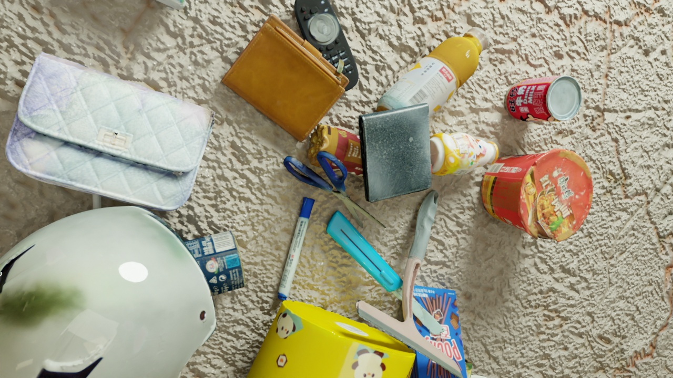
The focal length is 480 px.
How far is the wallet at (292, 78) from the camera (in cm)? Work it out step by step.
Edges: (244, 48), (327, 112)
True size ≈ 13.3 cm
Apparent size = √((327 - 244)² + (112 - 48)²) = 105 px
Distance = focal length · true size / apparent size = 480 · 13.3 / 105 = 60.8 cm
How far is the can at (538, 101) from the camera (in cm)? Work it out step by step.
Edges: (504, 100), (581, 97)
True size ≈ 11.7 cm
Apparent size = √((581 - 504)² + (100 - 97)²) = 77 px
Distance = focal length · true size / apparent size = 480 · 11.7 / 77 = 72.9 cm
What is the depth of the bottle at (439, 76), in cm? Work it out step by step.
Edges: (387, 110), (478, 28)
True size ≈ 17.3 cm
Apparent size = √((478 - 387)² + (110 - 28)²) = 122 px
Distance = focal length · true size / apparent size = 480 · 17.3 / 122 = 68.1 cm
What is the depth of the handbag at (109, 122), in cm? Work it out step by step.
Edges: (17, 107), (199, 167)
True size ≈ 21.4 cm
Apparent size = √((199 - 17)² + (167 - 107)²) = 192 px
Distance = focal length · true size / apparent size = 480 · 21.4 / 192 = 53.5 cm
